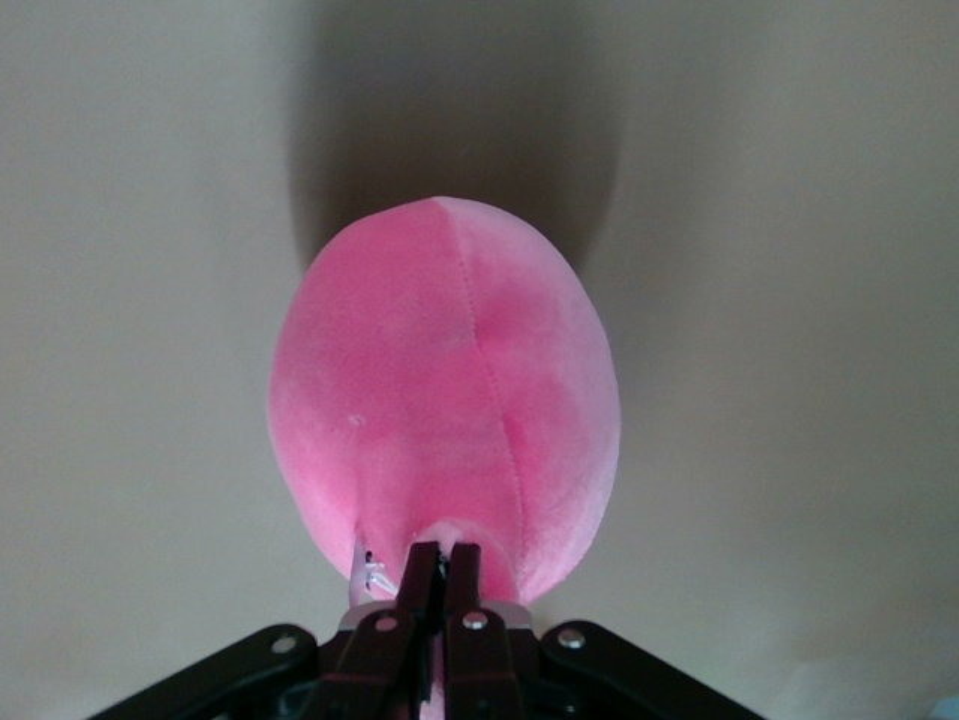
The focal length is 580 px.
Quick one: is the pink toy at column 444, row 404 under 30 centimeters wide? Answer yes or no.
yes
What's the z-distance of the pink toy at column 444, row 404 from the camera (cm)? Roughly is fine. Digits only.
16
